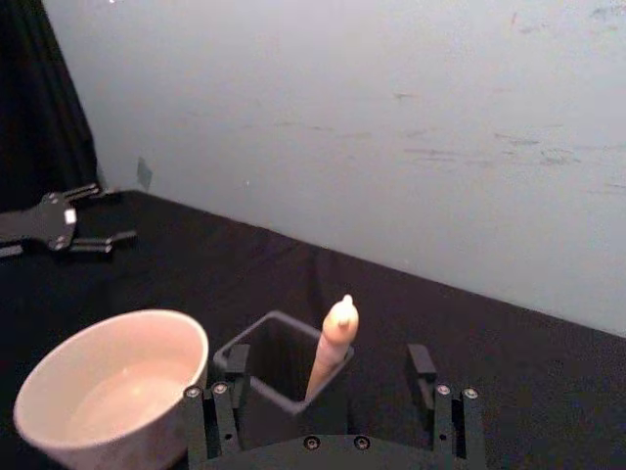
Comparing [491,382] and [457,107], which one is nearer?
[491,382]

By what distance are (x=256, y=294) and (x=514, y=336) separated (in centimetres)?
28.9

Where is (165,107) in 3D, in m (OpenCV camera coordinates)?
(-0.264, -0.233, 0.698)

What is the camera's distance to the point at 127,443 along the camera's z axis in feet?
0.767

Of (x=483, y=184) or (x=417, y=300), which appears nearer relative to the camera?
(x=483, y=184)

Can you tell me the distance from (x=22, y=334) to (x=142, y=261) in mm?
176

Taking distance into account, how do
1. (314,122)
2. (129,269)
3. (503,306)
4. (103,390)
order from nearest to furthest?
1. (103,390)
2. (503,306)
3. (314,122)
4. (129,269)

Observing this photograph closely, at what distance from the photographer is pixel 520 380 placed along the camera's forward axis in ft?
1.099

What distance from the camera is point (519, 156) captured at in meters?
0.376

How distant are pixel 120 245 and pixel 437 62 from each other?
37.2cm

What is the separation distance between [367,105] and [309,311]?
0.824 ft

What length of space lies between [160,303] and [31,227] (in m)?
0.164

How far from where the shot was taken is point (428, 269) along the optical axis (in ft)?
1.616

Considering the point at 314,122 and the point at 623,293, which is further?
the point at 314,122

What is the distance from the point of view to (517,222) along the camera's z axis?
40.2 cm

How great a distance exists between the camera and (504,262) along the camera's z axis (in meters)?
0.428

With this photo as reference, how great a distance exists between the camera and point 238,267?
0.539 meters

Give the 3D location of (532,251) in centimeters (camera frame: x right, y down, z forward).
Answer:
(23.4, 1.7, 40.5)

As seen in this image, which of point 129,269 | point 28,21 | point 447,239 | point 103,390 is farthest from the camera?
point 28,21

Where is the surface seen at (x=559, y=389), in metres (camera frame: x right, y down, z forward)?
(0.211, 0.131, 0.324)

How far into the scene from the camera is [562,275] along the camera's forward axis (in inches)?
15.53

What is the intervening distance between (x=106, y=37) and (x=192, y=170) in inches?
11.99

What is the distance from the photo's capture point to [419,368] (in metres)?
0.148
